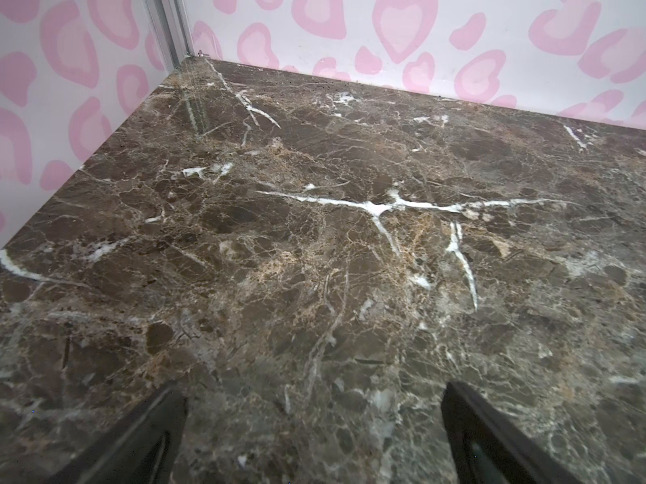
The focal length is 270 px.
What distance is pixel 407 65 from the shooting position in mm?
362

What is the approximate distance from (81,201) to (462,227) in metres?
0.31

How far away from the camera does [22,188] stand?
22.9cm

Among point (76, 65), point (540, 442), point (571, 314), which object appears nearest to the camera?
point (540, 442)

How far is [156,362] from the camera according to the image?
0.15 metres

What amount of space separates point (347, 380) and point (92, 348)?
0.481ft

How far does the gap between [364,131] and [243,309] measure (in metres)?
0.21

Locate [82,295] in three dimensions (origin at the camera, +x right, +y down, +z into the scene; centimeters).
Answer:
(-15.3, 3.2, 16.8)

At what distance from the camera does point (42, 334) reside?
0.502ft

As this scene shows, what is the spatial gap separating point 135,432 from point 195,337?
0.10m

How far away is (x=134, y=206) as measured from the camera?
0.21m

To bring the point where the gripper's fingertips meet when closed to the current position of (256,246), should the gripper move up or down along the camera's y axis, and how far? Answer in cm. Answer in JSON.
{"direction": "up", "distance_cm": 4.7}

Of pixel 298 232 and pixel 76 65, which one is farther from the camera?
pixel 76 65

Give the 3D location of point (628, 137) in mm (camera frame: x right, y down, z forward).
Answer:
(354, -114, 326)

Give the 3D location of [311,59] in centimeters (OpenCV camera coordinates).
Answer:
(-1.6, -23.5, 37.3)

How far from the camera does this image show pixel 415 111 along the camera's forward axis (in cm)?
32.1

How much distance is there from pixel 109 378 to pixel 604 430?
0.27 metres

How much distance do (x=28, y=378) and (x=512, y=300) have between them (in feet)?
0.97

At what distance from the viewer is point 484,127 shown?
0.32 metres

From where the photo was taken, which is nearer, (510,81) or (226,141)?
(226,141)

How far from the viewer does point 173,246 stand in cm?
19.3

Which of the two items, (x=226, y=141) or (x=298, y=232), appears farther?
(x=226, y=141)

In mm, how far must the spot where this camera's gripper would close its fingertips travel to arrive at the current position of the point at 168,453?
48

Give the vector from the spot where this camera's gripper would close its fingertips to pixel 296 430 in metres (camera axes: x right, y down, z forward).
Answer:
(-0.011, 0.041, 0.045)

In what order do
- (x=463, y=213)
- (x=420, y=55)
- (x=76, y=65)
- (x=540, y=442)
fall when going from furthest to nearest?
(x=420, y=55) → (x=76, y=65) → (x=463, y=213) → (x=540, y=442)

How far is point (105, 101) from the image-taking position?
294mm

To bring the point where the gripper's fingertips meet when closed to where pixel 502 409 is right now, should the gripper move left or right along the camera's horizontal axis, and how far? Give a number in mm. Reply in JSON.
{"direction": "right", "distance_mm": 103}
